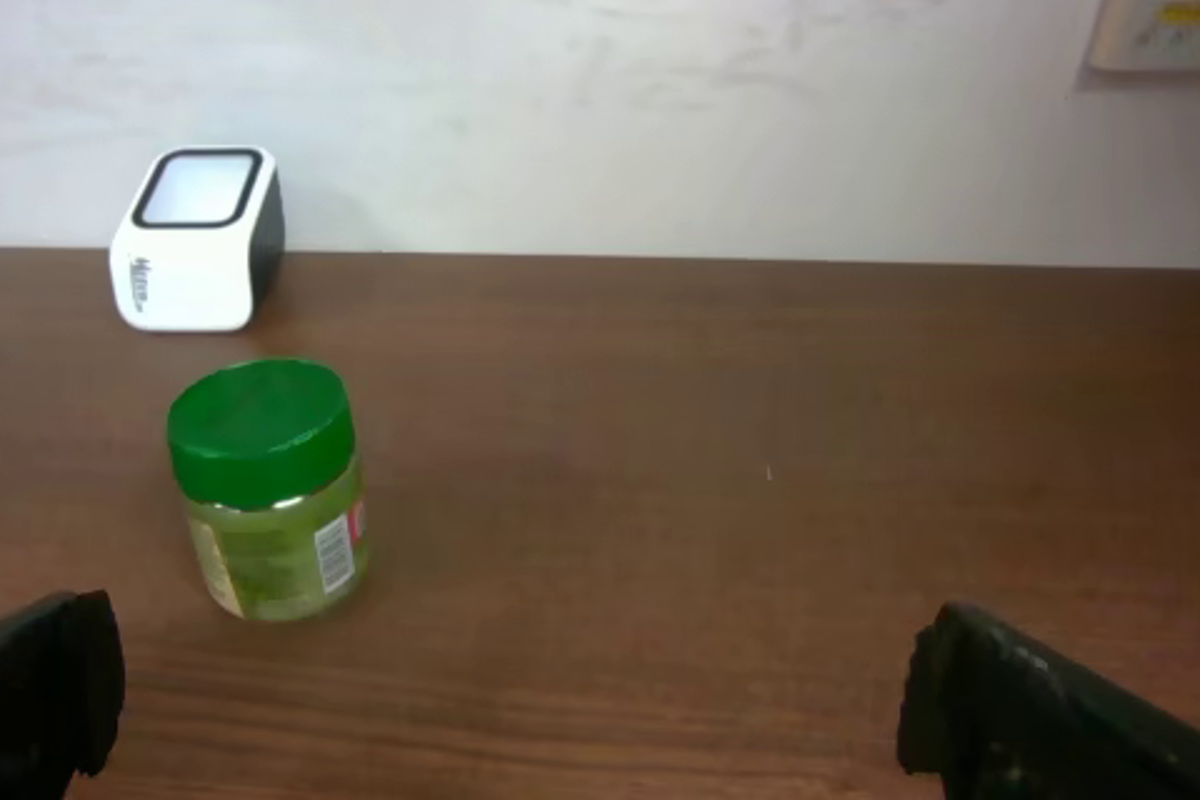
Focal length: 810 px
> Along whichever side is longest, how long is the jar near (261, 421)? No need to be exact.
Approx. 0.10 m
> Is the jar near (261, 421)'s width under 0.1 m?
Yep
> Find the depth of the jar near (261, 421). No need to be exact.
Approx. 0.29 m
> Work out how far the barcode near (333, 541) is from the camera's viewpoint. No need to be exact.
Approx. 0.30 m
